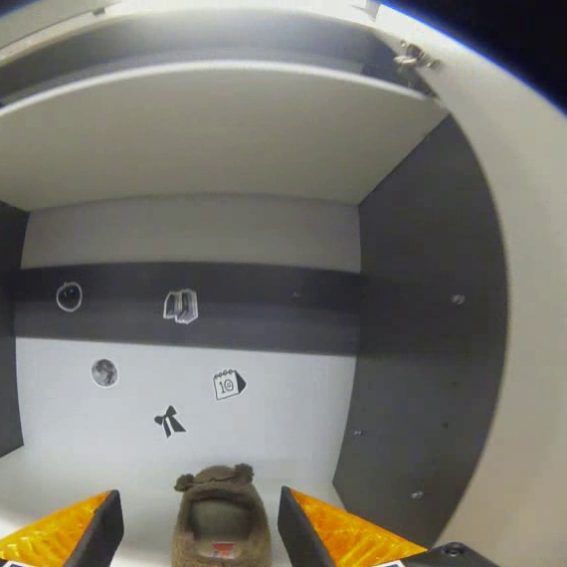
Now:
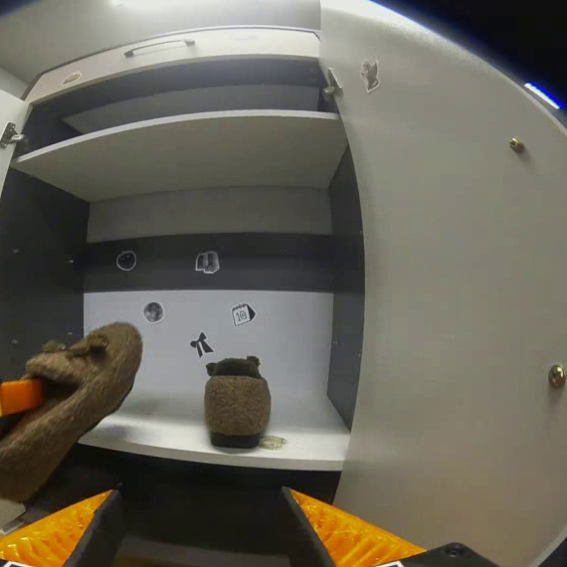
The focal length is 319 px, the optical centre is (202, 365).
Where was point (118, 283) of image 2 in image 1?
[59, 327]
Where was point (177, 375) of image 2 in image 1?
[133, 461]
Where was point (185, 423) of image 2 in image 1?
[145, 558]
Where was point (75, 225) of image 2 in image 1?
[4, 244]
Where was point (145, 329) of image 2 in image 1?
[93, 396]
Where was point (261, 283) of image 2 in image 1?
[256, 340]
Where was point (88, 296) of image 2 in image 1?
[20, 343]
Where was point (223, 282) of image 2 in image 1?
[203, 335]
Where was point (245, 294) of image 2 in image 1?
[232, 356]
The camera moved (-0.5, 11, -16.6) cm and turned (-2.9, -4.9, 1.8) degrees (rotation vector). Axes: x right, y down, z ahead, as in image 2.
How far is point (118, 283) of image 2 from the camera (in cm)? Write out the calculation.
Same point in image 1: (59, 327)
Lens distortion: too large to triangulate
Depth by eye ≈ 59.9 cm
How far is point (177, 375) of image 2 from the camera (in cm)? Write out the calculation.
Same point in image 1: (133, 461)
Lens distortion: too large to triangulate
Depth by eye ≈ 61.3 cm
